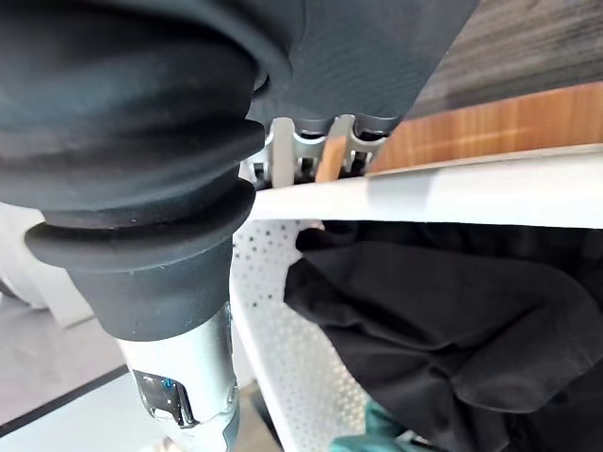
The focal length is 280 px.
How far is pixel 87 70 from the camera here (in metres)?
0.032

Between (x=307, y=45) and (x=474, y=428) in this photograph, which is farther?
(x=474, y=428)

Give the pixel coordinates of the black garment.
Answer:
[433, 311]

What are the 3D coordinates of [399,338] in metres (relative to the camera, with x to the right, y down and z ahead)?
(0.073, 0.069, 0.194)

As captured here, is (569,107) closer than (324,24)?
No

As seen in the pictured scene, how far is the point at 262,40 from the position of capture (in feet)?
0.157

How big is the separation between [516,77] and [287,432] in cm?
60.8

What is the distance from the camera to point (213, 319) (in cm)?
6.9

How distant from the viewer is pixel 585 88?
166mm

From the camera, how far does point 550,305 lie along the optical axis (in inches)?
6.08

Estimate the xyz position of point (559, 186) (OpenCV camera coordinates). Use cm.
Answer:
(8.6, -1.6, 9.1)

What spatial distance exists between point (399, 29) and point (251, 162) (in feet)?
0.286

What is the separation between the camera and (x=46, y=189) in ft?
0.130

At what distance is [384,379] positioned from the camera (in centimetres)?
20.9

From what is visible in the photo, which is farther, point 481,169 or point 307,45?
point 481,169

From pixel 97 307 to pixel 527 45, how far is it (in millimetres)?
632

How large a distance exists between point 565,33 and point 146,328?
0.621 metres

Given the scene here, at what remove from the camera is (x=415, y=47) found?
0.079 m
